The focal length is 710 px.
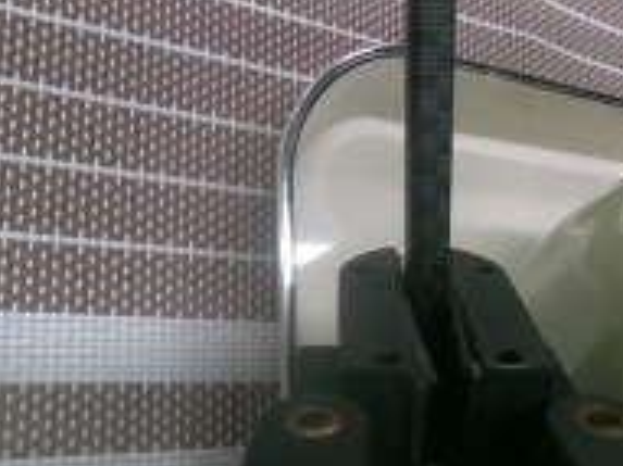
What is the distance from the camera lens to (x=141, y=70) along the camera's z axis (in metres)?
0.13

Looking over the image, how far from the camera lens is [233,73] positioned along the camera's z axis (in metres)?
0.14

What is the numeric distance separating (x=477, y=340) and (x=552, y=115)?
0.10 m

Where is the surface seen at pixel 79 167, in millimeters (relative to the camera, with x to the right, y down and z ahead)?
(-38, -11, 121)

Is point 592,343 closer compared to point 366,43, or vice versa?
point 592,343

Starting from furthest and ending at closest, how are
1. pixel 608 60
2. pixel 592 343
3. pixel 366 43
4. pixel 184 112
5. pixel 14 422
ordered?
1. pixel 608 60
2. pixel 366 43
3. pixel 184 112
4. pixel 14 422
5. pixel 592 343

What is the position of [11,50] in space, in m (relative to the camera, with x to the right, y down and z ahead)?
(-0.049, -0.030, 0.119)

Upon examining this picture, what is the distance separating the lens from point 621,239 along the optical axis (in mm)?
96

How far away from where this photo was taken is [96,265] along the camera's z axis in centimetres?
11.9

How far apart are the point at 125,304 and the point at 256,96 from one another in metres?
0.05

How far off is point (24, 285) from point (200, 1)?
0.06 m

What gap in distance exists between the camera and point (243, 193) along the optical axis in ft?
0.44

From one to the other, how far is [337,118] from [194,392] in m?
0.06

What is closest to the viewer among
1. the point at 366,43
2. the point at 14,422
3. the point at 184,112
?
the point at 14,422

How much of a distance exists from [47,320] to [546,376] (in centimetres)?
7.8

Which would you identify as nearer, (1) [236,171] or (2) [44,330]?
(2) [44,330]

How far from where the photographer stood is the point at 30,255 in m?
0.11

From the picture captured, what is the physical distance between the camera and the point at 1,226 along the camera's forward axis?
0.11m

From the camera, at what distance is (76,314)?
116mm

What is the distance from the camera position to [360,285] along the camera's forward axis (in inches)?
3.91

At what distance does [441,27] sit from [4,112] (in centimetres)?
7.2

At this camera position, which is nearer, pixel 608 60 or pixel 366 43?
pixel 366 43

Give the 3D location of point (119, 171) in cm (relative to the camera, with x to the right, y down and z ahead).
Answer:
(-3.3, -1.1, 12.4)
